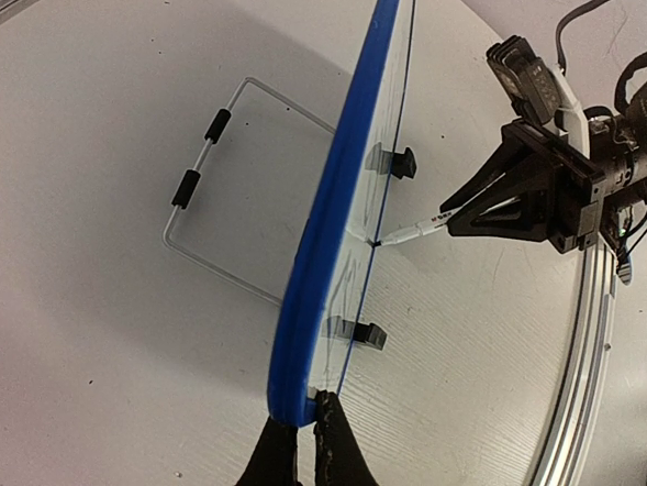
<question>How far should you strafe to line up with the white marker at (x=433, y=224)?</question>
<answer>Right: 8.5 centimeters.</answer>
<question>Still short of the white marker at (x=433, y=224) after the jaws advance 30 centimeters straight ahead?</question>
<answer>Nope.</answer>
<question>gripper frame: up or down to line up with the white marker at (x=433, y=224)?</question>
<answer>Down.</answer>
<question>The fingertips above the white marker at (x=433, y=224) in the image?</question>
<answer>Nope.</answer>
